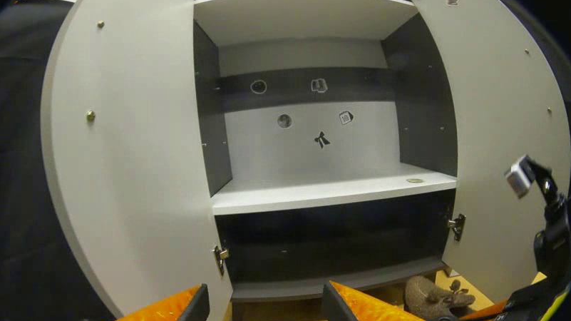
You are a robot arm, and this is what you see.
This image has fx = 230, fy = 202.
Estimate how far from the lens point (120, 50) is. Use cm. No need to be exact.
About 15 cm from the camera.

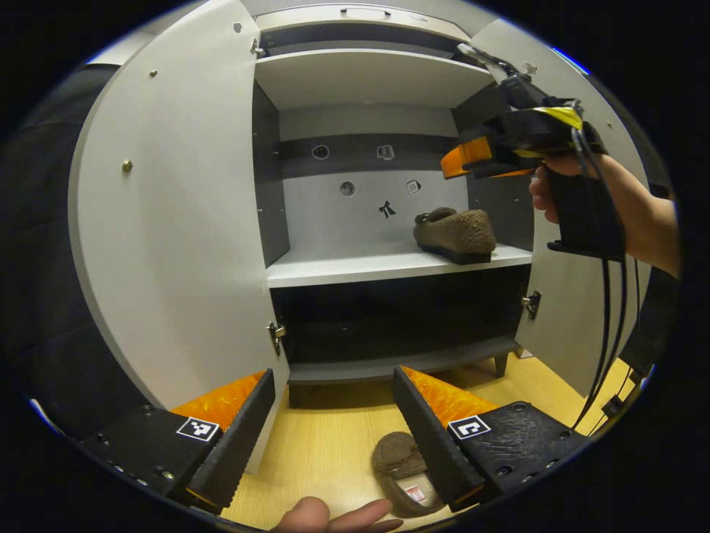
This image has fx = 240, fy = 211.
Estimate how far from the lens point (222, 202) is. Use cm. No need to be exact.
About 21 cm from the camera.

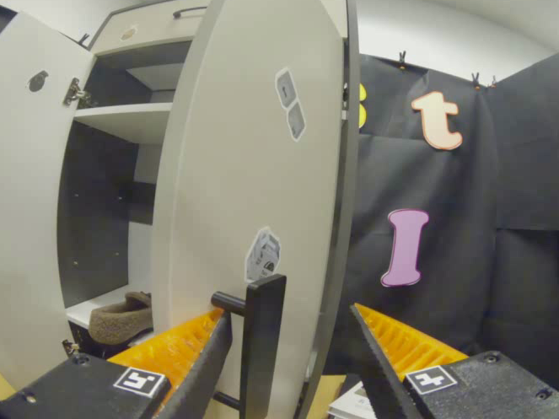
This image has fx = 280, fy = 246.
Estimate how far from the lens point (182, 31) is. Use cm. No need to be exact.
About 36 cm from the camera.

